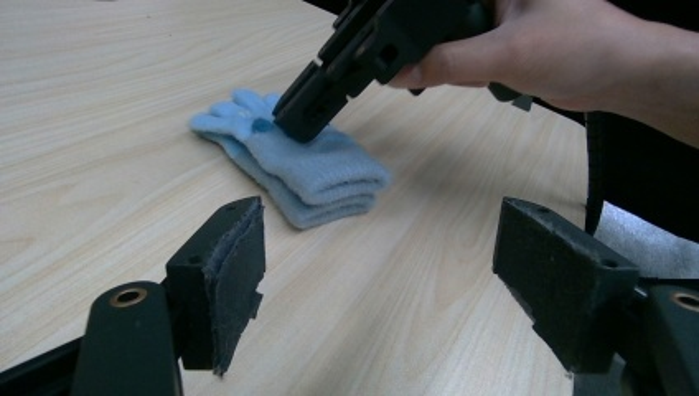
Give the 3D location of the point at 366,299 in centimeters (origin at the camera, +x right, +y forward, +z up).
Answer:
(0.8, 17.5, -4.9)

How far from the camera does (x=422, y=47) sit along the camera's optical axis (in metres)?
0.158

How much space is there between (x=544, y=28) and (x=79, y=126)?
0.264m

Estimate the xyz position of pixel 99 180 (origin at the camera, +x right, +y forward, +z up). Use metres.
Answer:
(-0.135, 0.191, 0.009)

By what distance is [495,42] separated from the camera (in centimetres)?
16.6

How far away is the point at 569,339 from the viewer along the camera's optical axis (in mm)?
73

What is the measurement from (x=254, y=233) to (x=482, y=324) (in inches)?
5.45

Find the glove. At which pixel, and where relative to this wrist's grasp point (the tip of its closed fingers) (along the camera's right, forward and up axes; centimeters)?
(319, 170), offset (-2.6, 7.4, 2.2)

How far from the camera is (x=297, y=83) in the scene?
0.206 meters

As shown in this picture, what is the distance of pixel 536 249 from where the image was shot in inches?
3.27

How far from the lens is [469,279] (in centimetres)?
20.0

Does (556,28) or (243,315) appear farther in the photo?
(556,28)

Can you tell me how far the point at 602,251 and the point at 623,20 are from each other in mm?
155

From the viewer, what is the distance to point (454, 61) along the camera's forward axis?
0.166 m

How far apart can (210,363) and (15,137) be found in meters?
0.215

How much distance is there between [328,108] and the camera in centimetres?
19.8

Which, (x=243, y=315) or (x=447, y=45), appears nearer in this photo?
(x=243, y=315)

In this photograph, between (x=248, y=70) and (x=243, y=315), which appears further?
(x=248, y=70)
